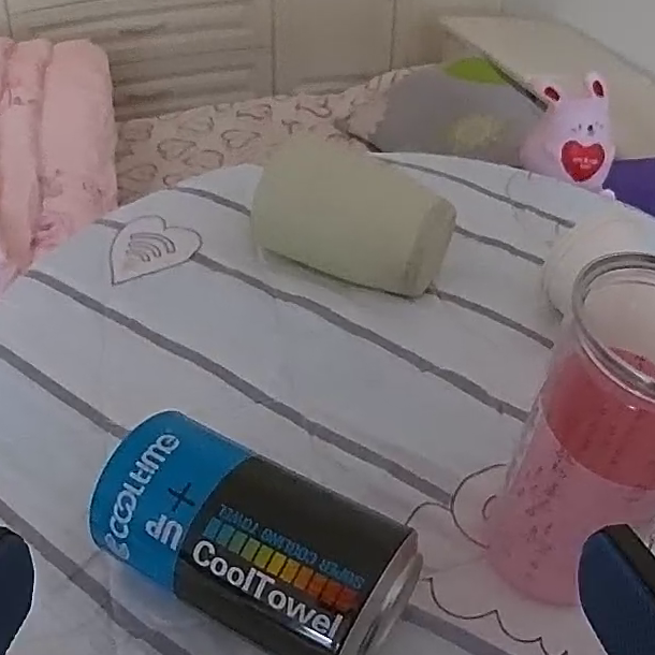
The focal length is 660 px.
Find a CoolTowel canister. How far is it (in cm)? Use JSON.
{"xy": [306, 571], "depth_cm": 20.1}
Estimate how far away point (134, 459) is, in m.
0.232
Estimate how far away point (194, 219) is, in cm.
44.2
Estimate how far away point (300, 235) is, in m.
0.377
